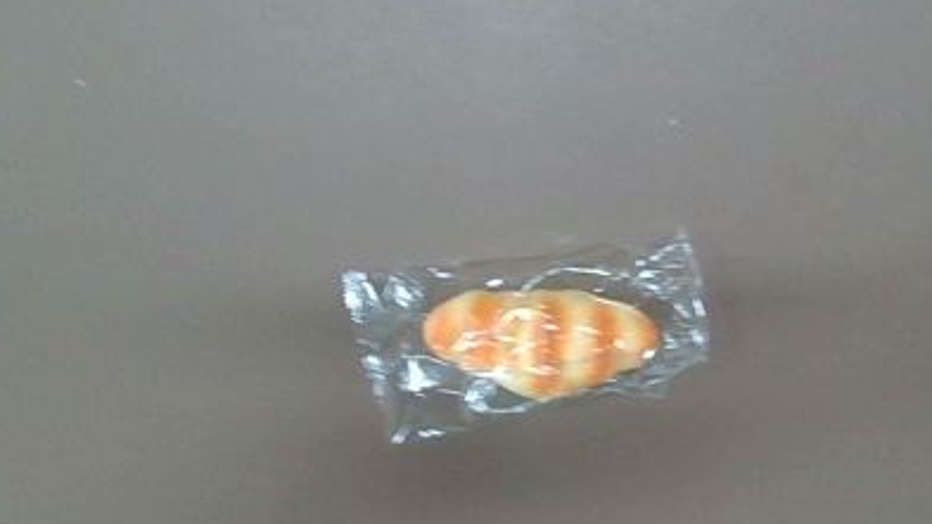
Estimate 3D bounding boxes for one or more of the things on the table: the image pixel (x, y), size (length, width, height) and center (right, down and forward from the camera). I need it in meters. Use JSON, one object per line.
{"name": "plastic wrapped croissant", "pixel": [449, 349], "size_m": [0.202, 0.101, 0.036], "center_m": [0.038, 0.042, 0.528]}

